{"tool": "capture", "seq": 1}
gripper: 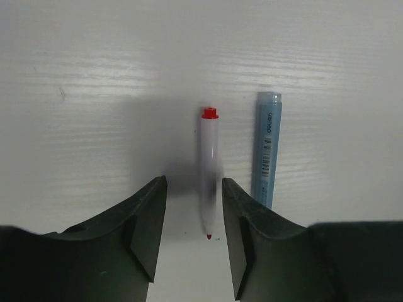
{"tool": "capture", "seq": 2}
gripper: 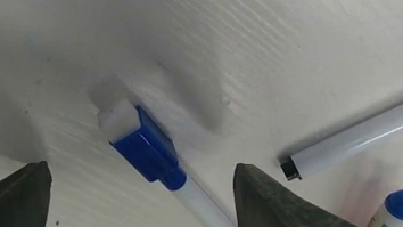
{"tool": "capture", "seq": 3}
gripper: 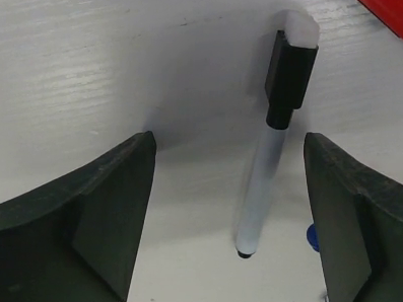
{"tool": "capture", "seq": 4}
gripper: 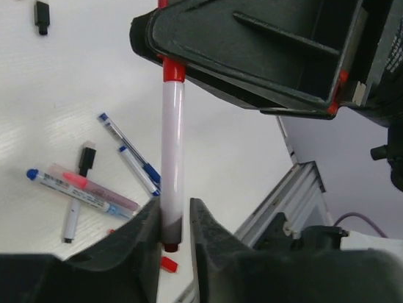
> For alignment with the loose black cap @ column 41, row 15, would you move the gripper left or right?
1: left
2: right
1
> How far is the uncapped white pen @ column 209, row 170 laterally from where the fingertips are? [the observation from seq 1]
right: 10 mm
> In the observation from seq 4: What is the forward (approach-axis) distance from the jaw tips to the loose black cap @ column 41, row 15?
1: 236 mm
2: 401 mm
1
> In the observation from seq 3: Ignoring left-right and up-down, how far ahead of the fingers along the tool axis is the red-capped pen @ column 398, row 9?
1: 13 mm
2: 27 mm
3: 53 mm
1
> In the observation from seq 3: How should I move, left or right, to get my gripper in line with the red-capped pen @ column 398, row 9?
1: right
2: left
1
